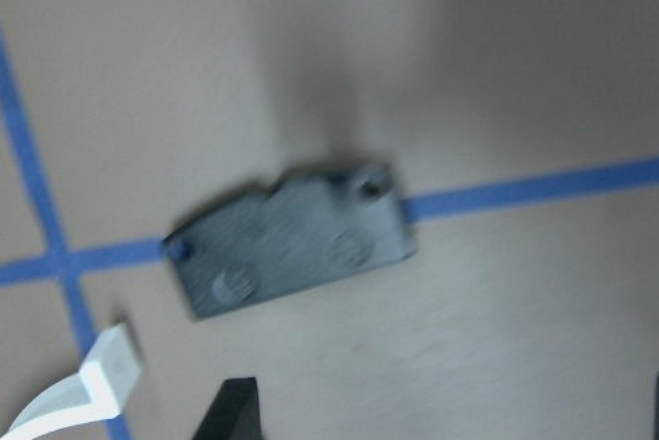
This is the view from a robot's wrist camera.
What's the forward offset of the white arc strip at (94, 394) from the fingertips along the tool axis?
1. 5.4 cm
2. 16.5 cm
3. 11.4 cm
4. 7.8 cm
4. 7.8 cm
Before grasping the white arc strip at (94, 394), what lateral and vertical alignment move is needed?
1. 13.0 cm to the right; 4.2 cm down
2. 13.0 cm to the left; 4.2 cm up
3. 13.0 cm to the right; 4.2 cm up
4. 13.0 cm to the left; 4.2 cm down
4. 13.0 cm to the left; 4.2 cm down
